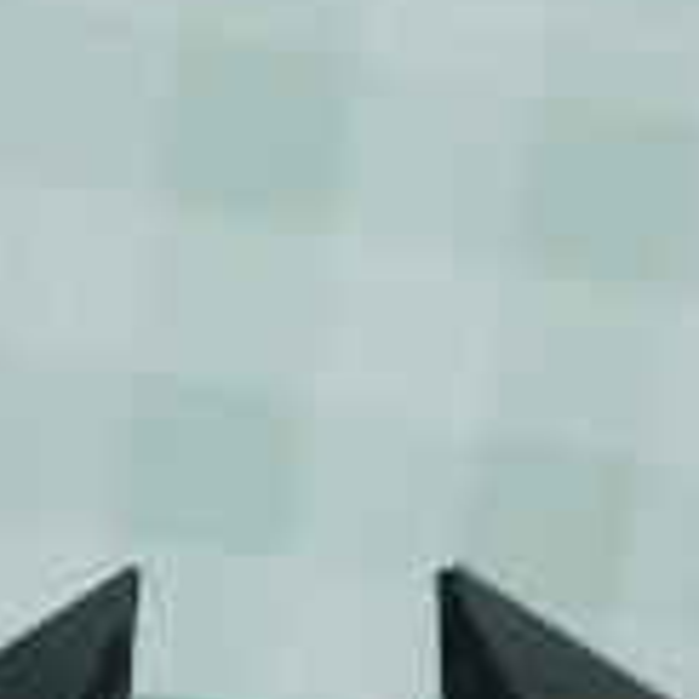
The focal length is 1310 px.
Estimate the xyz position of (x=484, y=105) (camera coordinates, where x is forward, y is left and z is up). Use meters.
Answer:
(0.297, -0.030, 0.055)

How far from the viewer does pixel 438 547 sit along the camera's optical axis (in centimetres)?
31.1

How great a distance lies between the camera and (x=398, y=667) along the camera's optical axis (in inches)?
12.41

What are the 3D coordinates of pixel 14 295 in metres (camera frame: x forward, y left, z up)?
(0.289, 0.075, 0.012)

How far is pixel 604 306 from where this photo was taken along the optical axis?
0.31m

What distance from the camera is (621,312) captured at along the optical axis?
1.011 ft

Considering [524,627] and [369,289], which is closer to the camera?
[524,627]

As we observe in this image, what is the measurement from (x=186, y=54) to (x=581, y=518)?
0.465 ft

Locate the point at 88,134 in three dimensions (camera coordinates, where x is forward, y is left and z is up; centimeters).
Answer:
(28.6, 5.7, 4.7)

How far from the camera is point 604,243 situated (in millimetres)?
305

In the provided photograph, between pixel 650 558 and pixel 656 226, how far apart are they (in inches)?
3.14

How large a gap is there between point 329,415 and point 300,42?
0.276 ft

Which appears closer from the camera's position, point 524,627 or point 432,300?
point 524,627

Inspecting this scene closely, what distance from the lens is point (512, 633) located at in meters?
0.17

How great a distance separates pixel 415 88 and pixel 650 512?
0.377ft

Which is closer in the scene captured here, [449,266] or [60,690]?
[60,690]

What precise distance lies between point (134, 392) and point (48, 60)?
7.6 cm

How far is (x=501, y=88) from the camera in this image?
297mm

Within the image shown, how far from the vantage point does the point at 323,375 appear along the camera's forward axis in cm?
30.1

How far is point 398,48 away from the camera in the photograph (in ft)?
0.96

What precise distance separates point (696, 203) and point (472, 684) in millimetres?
166
